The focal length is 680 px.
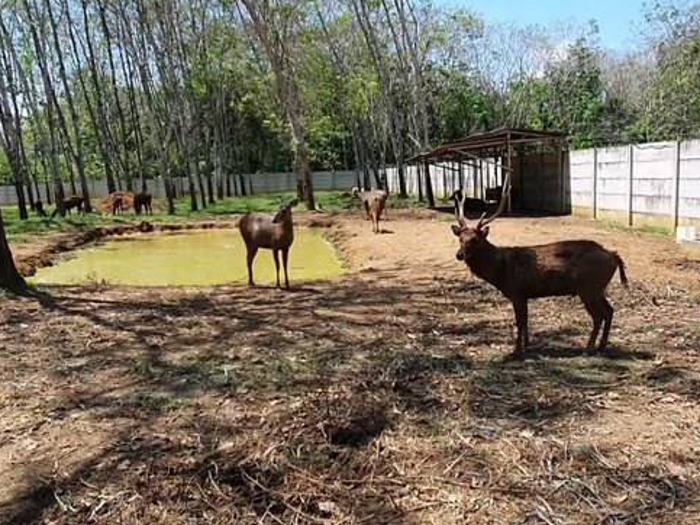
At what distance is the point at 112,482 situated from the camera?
3.27m

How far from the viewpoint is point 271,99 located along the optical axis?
36241 mm

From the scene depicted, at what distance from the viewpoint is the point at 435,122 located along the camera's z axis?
39.3 m

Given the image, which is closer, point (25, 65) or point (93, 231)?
point (93, 231)

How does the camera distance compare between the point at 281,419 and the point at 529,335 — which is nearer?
the point at 281,419

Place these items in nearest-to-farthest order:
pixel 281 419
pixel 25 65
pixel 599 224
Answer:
1. pixel 281 419
2. pixel 599 224
3. pixel 25 65

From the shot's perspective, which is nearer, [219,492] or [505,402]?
[219,492]

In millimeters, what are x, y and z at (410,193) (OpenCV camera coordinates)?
(3149, -3545, 34748)

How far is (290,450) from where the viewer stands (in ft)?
11.4

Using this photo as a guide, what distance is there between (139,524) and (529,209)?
20.0 metres

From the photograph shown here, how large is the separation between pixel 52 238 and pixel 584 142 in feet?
68.6

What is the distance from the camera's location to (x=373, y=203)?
16.7m

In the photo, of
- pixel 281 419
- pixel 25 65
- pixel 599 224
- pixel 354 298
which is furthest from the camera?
pixel 25 65

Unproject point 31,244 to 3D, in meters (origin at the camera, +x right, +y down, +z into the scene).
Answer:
(-7.27, -0.41, 15.86)

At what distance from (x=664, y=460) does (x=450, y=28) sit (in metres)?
28.6

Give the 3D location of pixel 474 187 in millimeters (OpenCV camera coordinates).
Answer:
(4902, -2930, 26364)

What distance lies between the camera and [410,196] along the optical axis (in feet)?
104

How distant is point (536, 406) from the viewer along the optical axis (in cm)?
393

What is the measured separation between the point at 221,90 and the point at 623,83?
2377cm

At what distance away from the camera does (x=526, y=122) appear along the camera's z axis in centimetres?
3799

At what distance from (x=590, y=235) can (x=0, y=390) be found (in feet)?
36.7

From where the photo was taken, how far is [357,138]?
1467 inches

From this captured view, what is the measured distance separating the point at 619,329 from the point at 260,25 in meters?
17.2
